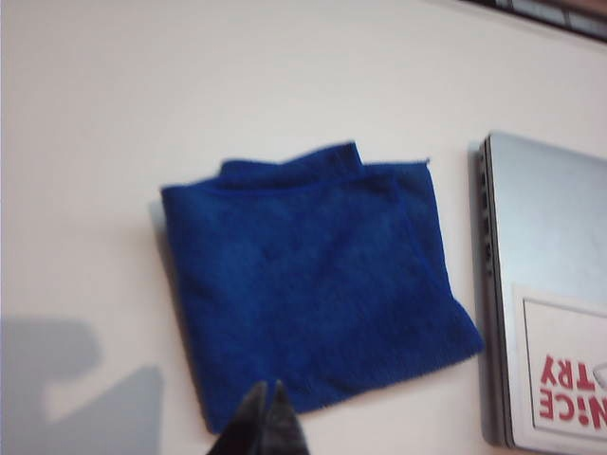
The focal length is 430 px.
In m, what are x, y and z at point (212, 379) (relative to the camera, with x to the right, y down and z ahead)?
(-0.049, 0.076, 0.216)

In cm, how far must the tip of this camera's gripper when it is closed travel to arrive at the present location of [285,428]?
1.5

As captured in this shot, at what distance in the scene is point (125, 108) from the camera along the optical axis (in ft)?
1.00

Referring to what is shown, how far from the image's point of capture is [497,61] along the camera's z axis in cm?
43.2

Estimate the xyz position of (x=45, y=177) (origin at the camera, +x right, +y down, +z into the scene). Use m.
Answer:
(-0.163, -0.031, 0.266)

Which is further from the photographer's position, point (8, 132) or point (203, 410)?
point (8, 132)

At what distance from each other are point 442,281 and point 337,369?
0.295 ft

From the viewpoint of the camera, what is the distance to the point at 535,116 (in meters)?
0.40

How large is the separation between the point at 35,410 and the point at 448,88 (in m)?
0.38

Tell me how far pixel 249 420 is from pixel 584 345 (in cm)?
26.3

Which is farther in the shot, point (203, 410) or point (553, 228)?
point (553, 228)

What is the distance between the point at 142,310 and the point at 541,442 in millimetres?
229

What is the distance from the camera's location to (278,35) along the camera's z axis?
0.38m

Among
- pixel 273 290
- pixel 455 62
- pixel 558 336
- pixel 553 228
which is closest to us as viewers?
pixel 273 290

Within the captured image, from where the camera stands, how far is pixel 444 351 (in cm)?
24.4

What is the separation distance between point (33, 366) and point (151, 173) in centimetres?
12.9

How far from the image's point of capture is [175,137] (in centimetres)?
30.1

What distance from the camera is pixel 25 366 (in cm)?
21.4

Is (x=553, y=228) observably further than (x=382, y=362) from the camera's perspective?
Yes

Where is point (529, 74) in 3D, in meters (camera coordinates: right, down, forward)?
(0.218, -0.154, 0.433)

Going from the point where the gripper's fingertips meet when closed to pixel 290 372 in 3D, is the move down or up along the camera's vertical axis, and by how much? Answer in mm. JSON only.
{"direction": "down", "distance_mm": 38}

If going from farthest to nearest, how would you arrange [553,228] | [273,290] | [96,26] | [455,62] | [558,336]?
[455,62] > [96,26] > [553,228] > [558,336] > [273,290]

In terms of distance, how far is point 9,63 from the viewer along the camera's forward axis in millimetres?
304

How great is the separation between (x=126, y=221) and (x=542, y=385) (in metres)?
0.26

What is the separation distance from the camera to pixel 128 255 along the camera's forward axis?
0.25m

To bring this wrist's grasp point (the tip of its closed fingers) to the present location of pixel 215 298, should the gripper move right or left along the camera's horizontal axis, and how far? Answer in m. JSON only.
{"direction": "left", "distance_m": 0.041}

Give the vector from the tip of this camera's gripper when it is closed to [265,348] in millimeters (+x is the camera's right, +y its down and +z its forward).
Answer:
(-16, 26, 135)
